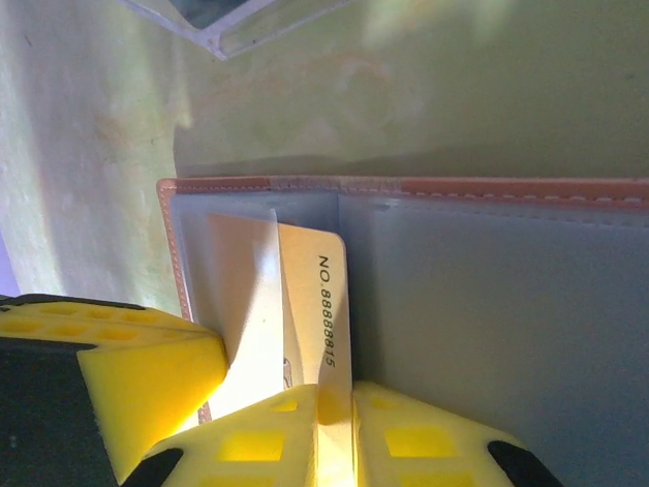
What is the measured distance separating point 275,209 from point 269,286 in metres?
0.020

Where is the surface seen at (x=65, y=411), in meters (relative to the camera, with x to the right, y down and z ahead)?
(-0.061, 0.039, 0.094)

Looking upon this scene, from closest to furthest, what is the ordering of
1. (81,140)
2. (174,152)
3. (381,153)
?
(381,153) < (174,152) < (81,140)

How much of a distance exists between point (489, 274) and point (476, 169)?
0.060ft

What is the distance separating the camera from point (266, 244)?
0.309 feet

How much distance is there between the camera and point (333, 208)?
0.281 feet

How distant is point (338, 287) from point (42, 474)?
0.274 feet

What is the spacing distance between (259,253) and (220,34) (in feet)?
0.178

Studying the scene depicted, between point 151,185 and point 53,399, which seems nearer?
point 53,399

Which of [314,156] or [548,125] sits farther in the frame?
[314,156]

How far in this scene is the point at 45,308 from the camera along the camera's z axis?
0.411 feet

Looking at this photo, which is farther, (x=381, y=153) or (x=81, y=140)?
(x=81, y=140)

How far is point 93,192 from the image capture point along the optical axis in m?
0.207

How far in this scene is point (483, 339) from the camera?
0.238 ft

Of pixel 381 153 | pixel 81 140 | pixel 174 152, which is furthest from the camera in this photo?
pixel 81 140

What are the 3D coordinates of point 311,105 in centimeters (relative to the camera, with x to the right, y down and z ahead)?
(-0.3, -3.1, 9.2)

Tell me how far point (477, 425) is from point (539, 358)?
1.5 cm

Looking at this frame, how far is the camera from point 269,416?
7.4 centimetres

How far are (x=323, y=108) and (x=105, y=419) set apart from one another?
90 millimetres

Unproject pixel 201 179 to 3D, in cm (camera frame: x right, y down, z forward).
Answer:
(-4.0, -2.1, 13.1)

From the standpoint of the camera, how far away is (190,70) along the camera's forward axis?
4.76 inches

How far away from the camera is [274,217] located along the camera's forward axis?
0.293 ft

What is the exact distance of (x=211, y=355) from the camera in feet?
0.395
